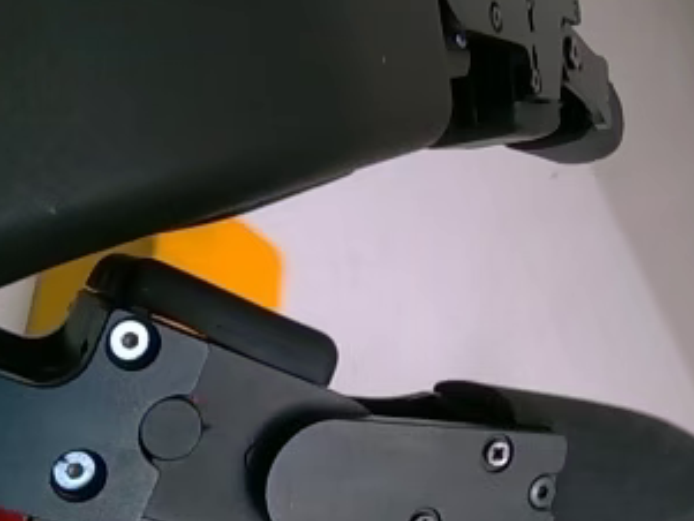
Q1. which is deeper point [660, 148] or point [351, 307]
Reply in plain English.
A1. Probably point [660, 148].

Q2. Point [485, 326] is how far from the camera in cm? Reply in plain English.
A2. About 43.2 cm from the camera.

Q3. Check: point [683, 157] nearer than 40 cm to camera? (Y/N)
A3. N.

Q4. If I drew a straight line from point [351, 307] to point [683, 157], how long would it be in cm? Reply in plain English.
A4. Around 31.7 cm.

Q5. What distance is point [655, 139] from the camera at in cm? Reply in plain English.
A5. Estimated at 57.1 cm.

